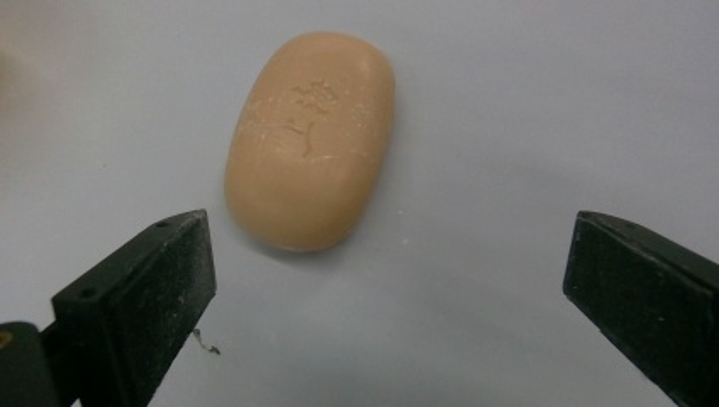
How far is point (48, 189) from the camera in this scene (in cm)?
15.7

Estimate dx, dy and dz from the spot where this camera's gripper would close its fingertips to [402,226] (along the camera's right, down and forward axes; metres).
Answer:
(0.008, 0.003, 0.031)

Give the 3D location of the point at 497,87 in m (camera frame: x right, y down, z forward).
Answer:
(0.060, -0.050, 0.158)

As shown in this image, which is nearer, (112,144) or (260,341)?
(260,341)

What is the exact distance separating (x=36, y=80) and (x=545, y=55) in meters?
0.235

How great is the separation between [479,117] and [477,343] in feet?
0.294

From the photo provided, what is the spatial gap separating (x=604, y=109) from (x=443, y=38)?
7.5 cm

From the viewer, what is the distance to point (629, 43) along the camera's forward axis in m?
0.161

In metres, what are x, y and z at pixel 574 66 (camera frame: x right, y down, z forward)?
(0.093, -0.059, 0.159)

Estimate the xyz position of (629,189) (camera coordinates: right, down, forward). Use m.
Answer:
(0.106, -0.005, 0.142)

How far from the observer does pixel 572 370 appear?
12.6cm

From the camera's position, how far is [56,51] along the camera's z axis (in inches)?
7.00

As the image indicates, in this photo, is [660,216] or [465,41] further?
[465,41]

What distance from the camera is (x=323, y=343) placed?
0.438 feet

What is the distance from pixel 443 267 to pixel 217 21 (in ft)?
0.508

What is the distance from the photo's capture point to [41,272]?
0.483 ft

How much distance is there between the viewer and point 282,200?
126 mm

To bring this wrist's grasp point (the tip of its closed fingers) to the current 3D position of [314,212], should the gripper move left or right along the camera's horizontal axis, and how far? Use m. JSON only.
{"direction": "left", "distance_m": 0.024}

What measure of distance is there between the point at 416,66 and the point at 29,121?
0.178m

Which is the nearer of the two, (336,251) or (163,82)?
(336,251)

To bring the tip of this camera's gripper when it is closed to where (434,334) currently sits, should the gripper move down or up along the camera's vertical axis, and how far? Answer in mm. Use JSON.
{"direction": "down", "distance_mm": 41}

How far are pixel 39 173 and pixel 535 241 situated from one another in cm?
20.9

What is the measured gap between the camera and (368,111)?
13.5cm

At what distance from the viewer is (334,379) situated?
130mm

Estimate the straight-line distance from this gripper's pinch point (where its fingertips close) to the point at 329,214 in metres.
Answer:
0.024
